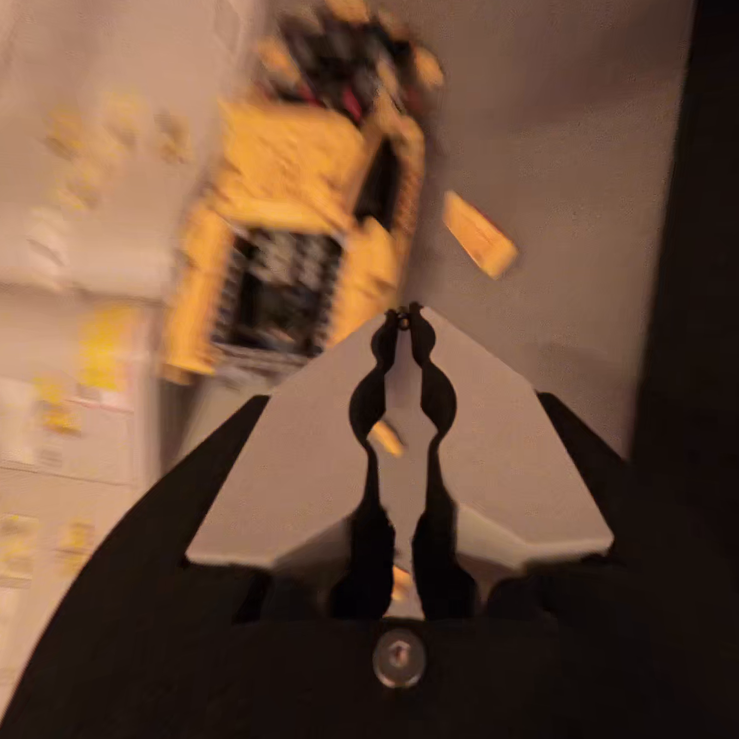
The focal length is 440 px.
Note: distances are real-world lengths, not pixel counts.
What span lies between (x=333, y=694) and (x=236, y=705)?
1.0 cm

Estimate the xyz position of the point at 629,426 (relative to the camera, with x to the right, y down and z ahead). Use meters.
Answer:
(0.156, 0.033, 0.248)

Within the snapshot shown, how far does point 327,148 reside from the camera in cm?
22.2

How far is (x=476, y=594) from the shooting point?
248mm

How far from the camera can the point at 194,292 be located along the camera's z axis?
24.7cm

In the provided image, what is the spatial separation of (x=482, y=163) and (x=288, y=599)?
28.5 centimetres

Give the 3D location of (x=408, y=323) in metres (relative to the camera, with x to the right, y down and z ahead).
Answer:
(0.014, -0.016, 0.147)

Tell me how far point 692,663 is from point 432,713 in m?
0.033

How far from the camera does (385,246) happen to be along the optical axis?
23.4 centimetres

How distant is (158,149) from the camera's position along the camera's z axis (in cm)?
30.3

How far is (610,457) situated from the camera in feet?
0.254

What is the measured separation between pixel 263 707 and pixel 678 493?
9.91 inches

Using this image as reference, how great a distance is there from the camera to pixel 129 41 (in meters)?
0.323

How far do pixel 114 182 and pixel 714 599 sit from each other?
1.147ft

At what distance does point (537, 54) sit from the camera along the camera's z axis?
0.901ft

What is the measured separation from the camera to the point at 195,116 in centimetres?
30.7

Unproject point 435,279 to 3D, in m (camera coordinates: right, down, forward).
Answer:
(0.044, -0.059, 0.274)
